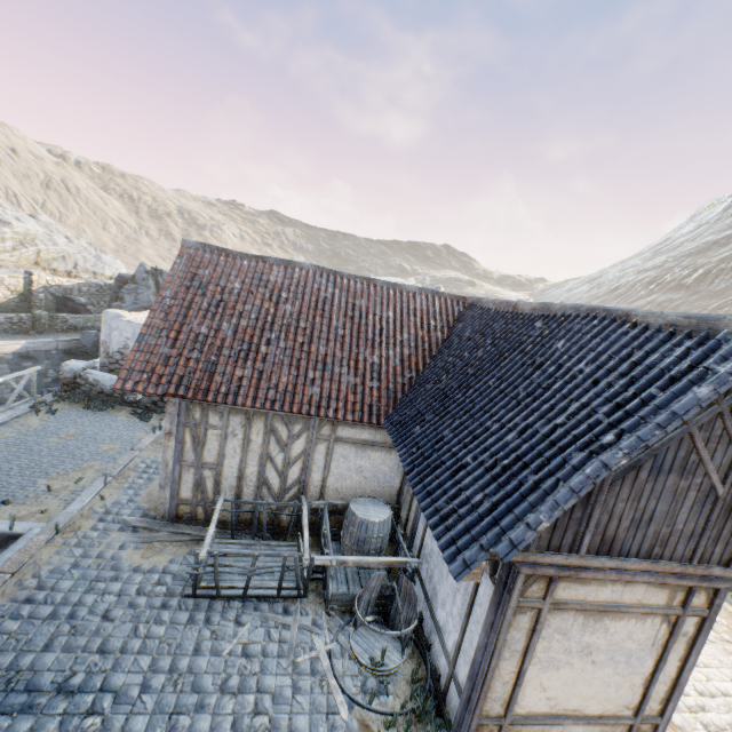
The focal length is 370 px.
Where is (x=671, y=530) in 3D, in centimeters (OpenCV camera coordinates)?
(371, 199, 444)

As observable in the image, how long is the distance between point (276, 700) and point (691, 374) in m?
6.55

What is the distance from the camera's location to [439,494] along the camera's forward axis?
488 centimetres

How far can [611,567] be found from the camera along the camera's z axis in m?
4.38

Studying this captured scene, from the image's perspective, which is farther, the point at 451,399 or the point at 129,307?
the point at 129,307

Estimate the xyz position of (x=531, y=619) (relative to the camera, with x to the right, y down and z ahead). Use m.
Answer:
(2.00, 3.06, 4.43)

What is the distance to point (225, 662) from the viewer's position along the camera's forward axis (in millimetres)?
5391

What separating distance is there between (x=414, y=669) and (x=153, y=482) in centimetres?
735

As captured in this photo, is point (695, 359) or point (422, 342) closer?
point (695, 359)

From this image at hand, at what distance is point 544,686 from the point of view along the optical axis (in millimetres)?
4711

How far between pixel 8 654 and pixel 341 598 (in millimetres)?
4680

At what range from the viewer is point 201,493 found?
7867 mm

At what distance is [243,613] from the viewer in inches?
245

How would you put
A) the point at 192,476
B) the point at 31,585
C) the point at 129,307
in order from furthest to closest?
the point at 129,307 > the point at 192,476 > the point at 31,585

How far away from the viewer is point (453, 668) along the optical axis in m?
5.22

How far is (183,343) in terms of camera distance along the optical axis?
7.84m

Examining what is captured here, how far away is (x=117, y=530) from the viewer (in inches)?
295

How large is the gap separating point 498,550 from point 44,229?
38968 millimetres

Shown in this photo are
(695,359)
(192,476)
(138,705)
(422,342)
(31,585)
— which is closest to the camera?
(695,359)

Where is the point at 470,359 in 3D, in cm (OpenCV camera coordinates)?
(215, -13, 751)

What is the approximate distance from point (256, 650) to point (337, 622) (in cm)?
140

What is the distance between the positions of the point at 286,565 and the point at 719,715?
7.62m

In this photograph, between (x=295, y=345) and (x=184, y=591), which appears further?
(x=295, y=345)
